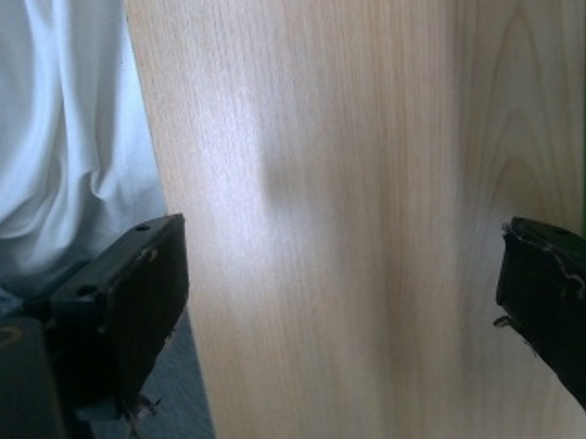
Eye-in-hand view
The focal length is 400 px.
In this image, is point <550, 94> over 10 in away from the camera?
no
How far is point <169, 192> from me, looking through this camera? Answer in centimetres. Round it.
15
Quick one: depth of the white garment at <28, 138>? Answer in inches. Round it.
7
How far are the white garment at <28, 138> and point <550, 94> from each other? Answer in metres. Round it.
0.21
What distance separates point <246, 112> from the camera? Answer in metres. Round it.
0.14
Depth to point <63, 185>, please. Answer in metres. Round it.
0.20
